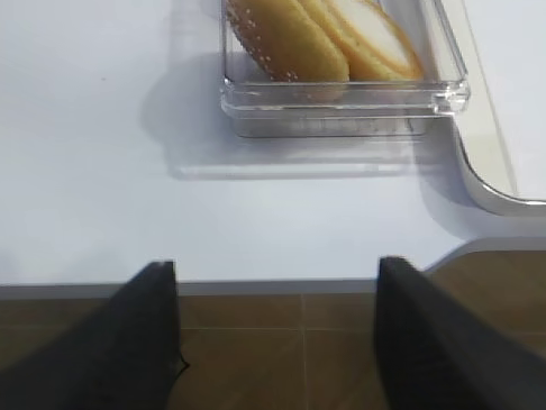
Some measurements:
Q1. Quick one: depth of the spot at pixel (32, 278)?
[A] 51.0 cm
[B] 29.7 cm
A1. B

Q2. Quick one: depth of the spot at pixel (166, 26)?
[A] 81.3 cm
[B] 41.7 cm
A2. B

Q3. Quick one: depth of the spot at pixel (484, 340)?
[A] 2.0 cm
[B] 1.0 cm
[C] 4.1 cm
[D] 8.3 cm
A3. D

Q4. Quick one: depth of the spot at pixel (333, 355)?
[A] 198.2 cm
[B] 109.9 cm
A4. B

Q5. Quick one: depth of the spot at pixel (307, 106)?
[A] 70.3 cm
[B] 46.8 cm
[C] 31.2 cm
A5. C

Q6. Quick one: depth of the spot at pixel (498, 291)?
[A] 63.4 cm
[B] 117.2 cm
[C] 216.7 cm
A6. B

